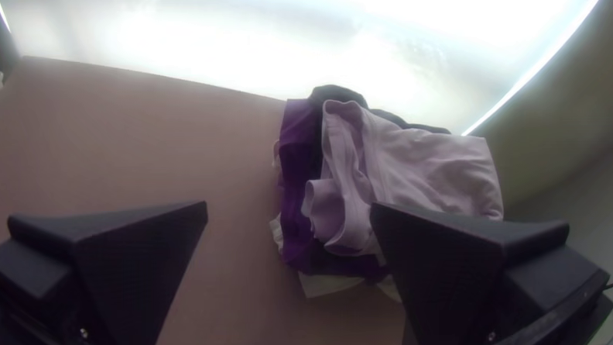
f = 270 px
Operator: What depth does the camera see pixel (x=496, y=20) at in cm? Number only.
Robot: 40.1
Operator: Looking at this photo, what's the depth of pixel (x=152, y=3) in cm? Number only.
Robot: 45.5
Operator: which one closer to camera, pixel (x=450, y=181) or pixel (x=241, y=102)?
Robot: pixel (x=450, y=181)
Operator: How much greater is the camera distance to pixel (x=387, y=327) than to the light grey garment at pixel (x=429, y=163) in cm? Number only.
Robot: 7.8
